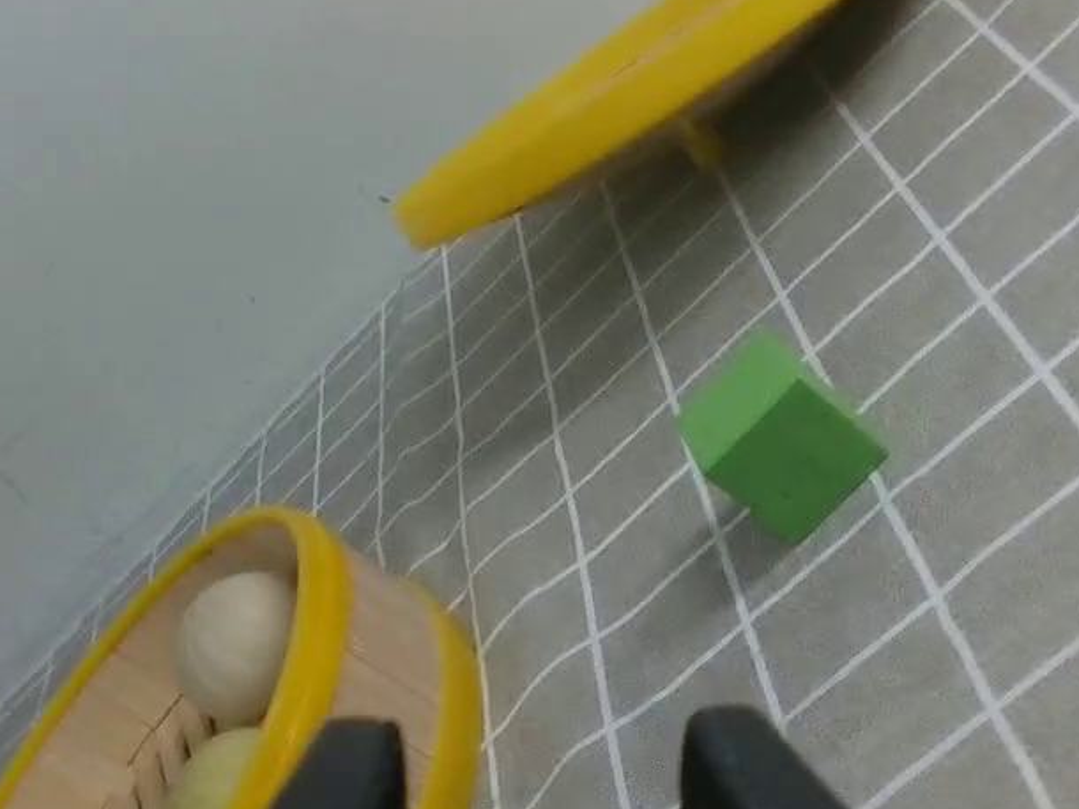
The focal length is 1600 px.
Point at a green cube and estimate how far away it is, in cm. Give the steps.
Location: (788, 454)
Edge pixels: (713, 377), (839, 504)
Apparent size = √((839 - 713)² + (504 - 377)²) = 179 px
Physical size ≈ 4.6 cm
Depth = focal length · physical size / apparent size = 1600 · 4.6 / 179 = 41.1 cm
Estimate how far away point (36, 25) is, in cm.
74.0
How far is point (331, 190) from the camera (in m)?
0.786
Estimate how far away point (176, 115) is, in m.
0.765
